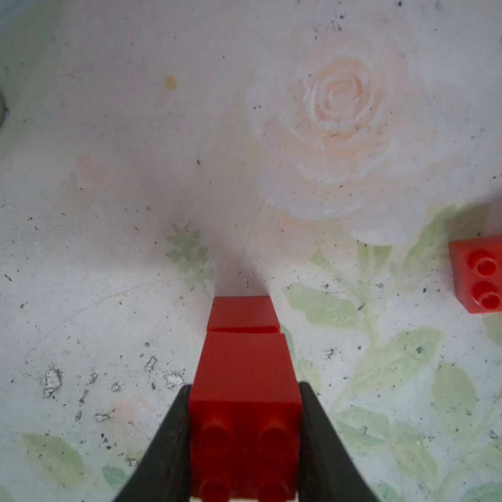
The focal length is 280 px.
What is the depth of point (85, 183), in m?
0.149
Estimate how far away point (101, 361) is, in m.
0.161
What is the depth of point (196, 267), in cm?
15.6
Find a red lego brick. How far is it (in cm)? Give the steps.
Pixel: (245, 403)
Edge pixels: (190, 416), (300, 416)
Apparent size = 300 − 190 = 110 px
True size ≈ 3.0 cm
Distance from the camera = focal length × true size ÷ apparent size = 280 × 3.0 ÷ 110 = 7.6 cm
